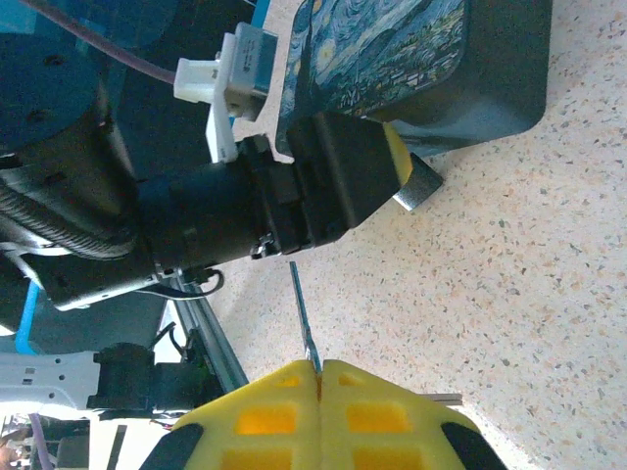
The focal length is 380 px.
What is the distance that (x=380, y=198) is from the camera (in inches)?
7.68

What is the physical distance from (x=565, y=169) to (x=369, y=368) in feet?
0.58

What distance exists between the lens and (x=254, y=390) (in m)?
0.07

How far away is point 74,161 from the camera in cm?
12.2

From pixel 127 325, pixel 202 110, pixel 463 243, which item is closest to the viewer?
pixel 463 243

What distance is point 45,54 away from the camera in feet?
0.44

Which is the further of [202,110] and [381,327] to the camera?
[202,110]

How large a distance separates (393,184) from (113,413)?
0.42 meters

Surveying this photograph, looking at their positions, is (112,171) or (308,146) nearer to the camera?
(112,171)

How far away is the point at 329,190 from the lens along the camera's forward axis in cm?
19.0

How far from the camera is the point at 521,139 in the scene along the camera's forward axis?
21.2 centimetres

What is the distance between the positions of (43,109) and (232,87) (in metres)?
0.10

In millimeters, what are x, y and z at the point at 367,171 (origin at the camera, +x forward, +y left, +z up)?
(193, -27, 34)

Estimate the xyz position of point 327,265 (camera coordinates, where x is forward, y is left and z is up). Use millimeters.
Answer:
(344, -11, -24)

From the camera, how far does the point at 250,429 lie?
0.07 metres

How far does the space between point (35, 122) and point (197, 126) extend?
0.64m

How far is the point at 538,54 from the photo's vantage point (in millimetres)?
198

